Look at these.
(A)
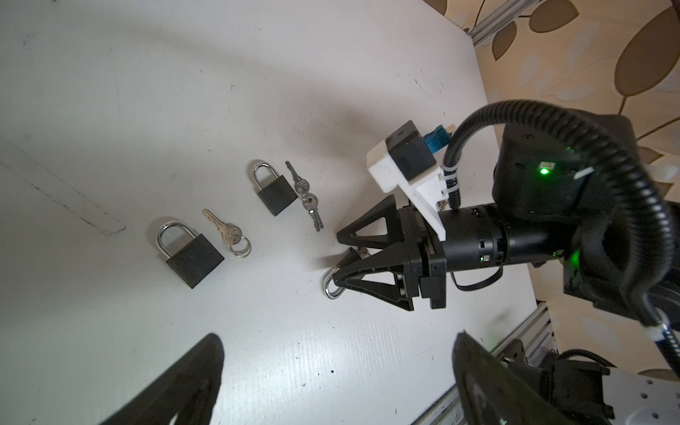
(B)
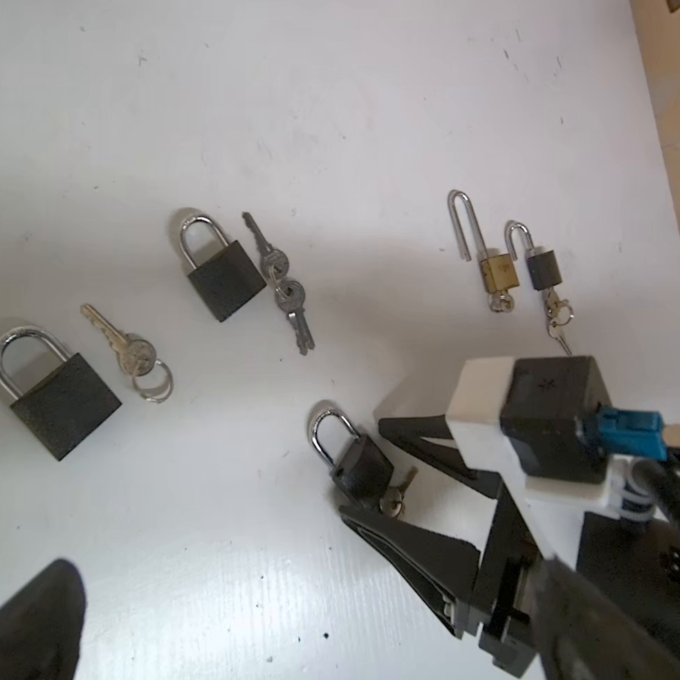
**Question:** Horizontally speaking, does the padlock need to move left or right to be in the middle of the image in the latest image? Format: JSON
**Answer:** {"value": "right"}

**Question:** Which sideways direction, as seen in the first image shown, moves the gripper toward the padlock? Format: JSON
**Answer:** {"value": "left"}

